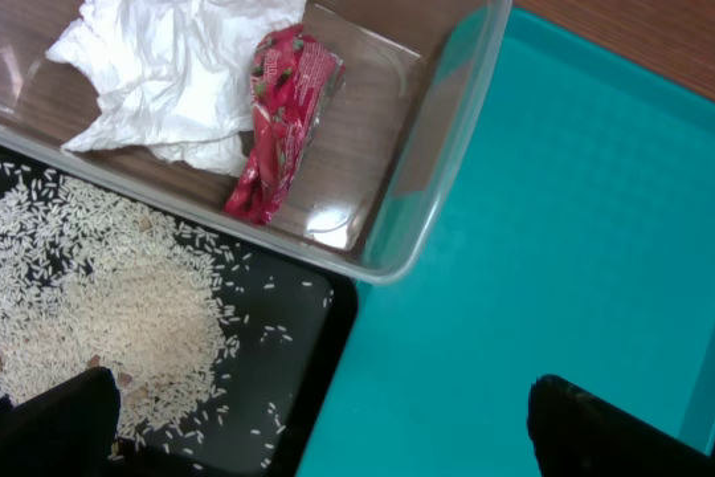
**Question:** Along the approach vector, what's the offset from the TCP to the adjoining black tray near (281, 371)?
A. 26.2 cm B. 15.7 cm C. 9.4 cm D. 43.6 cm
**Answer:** B.

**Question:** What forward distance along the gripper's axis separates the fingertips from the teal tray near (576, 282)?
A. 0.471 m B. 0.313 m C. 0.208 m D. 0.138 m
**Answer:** C.

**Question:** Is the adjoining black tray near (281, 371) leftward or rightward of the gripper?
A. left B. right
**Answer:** A.

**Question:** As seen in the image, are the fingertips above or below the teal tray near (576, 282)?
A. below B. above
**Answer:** A.

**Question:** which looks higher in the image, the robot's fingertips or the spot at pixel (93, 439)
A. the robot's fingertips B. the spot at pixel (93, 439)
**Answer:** A.

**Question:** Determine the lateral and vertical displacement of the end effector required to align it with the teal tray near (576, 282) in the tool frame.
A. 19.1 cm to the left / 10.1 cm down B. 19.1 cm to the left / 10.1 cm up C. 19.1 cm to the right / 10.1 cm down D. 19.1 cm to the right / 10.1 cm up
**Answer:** C.

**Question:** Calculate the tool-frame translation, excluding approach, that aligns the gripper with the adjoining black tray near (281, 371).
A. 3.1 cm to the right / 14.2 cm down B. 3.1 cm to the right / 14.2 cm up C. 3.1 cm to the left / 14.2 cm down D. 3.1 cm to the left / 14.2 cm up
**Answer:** C.

